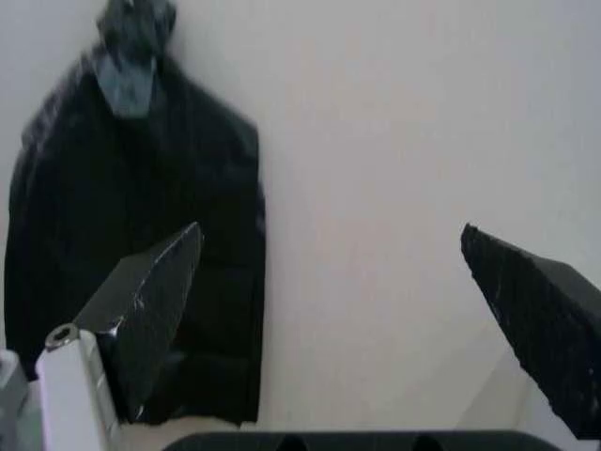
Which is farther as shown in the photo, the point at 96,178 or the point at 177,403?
the point at 177,403

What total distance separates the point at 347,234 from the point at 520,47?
256 millimetres

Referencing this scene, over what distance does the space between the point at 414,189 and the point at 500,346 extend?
225 millimetres

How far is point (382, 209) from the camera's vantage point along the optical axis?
39.5cm

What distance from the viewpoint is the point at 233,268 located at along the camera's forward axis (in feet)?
1.27

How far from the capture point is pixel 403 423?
1.546 ft

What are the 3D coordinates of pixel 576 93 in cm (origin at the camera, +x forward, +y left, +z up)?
(35.8, -33.0, 11.8)

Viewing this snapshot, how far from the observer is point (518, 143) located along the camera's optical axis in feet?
1.22

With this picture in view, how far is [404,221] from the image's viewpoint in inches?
15.67

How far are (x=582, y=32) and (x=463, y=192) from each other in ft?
0.58

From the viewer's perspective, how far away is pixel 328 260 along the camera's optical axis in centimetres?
41.3

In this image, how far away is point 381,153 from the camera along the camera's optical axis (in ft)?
1.24

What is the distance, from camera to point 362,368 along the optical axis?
0.45 m

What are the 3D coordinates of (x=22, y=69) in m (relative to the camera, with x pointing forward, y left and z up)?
(0.364, 0.331, 0.142)

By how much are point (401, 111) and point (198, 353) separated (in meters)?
0.35

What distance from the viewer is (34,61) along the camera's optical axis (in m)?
0.36

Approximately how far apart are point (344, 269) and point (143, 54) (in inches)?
11.91

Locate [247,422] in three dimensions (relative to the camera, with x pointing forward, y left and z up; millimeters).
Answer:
(427, 70, -206)

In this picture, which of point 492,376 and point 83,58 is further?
point 492,376

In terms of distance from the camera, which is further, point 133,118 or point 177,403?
point 177,403

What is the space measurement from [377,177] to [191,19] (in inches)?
10.27
